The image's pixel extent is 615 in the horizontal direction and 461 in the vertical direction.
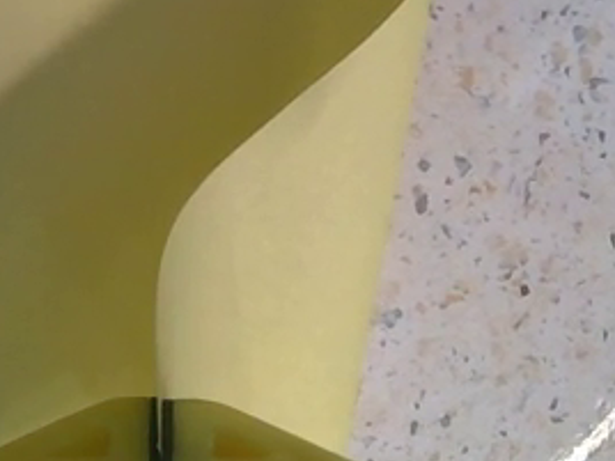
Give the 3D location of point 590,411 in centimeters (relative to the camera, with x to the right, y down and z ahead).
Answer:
(4.9, 3.1, 17.4)

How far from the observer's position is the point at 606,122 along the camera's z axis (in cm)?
16.6

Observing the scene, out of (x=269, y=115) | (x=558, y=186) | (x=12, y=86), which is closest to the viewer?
(x=12, y=86)

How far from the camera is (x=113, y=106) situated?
0.116 m

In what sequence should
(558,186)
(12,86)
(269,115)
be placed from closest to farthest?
(12,86) → (269,115) → (558,186)

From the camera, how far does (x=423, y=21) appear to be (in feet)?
0.462

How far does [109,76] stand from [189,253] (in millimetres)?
27

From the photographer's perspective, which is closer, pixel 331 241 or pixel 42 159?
pixel 42 159

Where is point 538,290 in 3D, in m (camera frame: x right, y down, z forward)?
(0.038, 0.010, 0.162)

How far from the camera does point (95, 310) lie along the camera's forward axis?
0.392ft

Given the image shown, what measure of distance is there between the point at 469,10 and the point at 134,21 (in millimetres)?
57

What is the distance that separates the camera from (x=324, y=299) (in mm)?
138

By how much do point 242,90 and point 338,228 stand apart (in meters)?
0.026

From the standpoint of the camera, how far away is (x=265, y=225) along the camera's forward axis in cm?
13.0

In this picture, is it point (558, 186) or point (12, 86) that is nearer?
point (12, 86)

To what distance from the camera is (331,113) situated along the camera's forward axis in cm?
13.4

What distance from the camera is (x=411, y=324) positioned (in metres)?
0.149

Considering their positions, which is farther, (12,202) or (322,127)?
(322,127)

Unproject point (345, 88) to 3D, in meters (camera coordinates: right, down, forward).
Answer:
(0.005, -0.021, 0.135)

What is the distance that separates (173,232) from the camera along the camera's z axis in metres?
0.124

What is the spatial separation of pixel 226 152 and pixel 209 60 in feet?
0.044

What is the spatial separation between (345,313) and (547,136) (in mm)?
48
